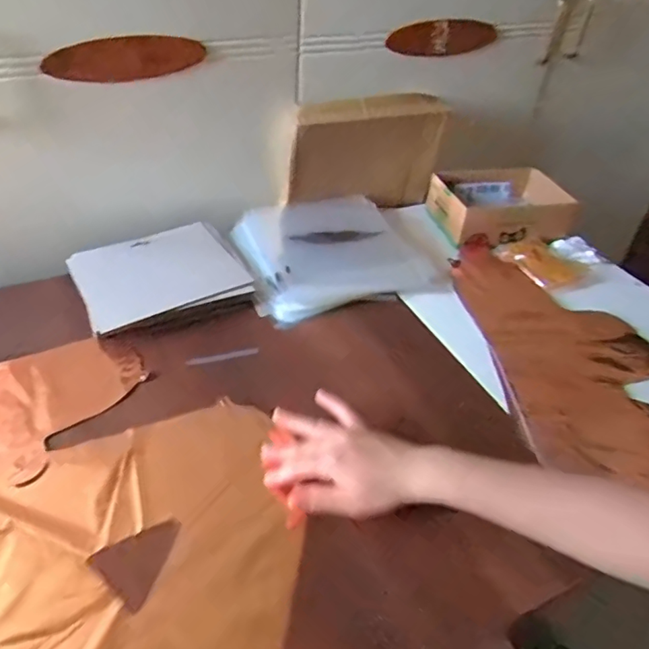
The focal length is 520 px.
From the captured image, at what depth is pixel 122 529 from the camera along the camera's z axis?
1.442 feet

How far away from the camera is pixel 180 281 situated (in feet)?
2.164

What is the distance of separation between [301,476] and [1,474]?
0.271 meters

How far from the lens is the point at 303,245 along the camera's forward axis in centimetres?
73.4

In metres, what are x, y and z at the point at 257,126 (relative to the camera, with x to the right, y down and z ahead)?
(-0.096, -0.283, 0.718)

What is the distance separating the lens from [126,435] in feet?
1.641

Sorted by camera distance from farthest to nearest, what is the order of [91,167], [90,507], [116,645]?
[91,167]
[90,507]
[116,645]

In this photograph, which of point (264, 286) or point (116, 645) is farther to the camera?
point (264, 286)

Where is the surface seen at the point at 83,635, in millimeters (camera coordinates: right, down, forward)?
(-175, 224, 380)

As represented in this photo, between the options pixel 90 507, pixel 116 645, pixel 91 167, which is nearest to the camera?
pixel 116 645

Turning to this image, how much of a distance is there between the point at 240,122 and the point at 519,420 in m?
0.528

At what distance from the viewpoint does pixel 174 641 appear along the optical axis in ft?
1.280

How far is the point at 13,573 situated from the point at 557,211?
2.867 ft

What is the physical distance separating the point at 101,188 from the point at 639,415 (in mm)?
758

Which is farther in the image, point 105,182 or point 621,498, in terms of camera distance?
point 105,182

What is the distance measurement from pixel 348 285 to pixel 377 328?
7.7cm

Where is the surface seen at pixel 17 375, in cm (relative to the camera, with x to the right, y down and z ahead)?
(-33.5, 5.5, 55.1)

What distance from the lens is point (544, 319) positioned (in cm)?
68.4

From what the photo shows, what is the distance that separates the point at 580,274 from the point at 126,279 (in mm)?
679

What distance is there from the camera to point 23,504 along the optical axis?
0.441 meters

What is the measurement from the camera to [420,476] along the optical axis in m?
0.443

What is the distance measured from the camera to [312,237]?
0.757m

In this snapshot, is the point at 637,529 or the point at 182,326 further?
the point at 182,326
